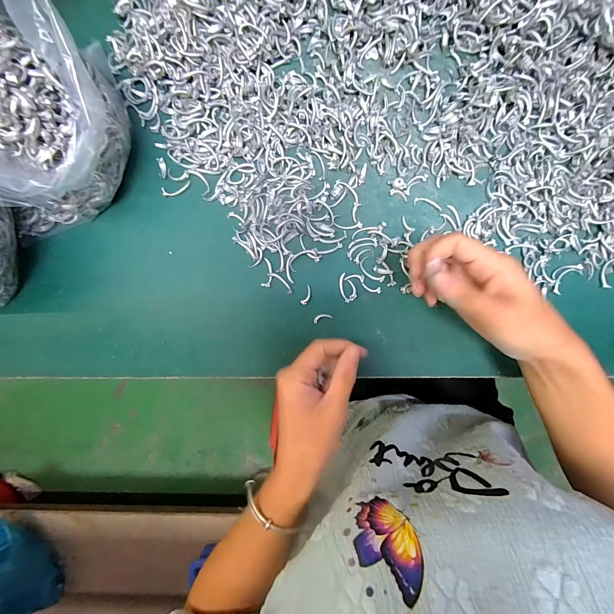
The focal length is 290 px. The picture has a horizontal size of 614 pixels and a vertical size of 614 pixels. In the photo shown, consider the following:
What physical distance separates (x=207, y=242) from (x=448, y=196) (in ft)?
0.827

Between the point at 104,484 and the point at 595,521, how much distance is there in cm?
135.2

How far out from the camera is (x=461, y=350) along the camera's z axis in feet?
1.004

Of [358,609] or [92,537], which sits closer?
[358,609]

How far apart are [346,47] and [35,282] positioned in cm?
38.9

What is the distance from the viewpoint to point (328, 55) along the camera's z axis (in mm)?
295

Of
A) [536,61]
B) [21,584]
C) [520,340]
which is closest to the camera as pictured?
[520,340]

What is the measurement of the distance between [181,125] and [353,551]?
37.4 centimetres

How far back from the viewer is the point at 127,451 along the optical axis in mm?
1025

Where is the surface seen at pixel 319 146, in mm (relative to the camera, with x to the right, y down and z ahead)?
(13, -162, 296)

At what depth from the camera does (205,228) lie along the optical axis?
30.1cm

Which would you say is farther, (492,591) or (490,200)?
(490,200)

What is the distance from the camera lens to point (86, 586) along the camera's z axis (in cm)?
85.1

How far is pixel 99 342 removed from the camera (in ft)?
1.001

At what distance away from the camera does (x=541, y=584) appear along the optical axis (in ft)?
0.475

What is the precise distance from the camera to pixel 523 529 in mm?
162

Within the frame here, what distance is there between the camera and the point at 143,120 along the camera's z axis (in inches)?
11.54

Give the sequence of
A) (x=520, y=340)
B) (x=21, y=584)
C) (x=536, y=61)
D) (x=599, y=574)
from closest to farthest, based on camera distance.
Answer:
1. (x=599, y=574)
2. (x=520, y=340)
3. (x=536, y=61)
4. (x=21, y=584)

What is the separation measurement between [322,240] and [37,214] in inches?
11.12

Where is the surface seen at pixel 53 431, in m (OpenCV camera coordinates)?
(-0.876, 0.431, 1.014)

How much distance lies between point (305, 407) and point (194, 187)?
24.0 centimetres

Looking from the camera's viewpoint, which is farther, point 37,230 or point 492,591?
point 37,230

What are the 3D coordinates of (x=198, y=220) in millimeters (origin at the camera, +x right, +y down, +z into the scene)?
(-111, -88, 300)
